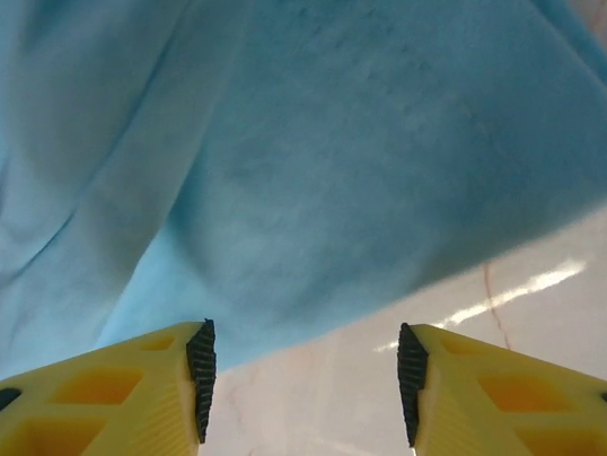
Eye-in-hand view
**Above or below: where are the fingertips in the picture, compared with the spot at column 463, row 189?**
below

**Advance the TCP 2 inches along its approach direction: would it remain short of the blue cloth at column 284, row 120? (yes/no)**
no

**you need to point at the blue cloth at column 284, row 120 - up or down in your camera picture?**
up

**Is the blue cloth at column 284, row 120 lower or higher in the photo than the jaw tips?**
higher

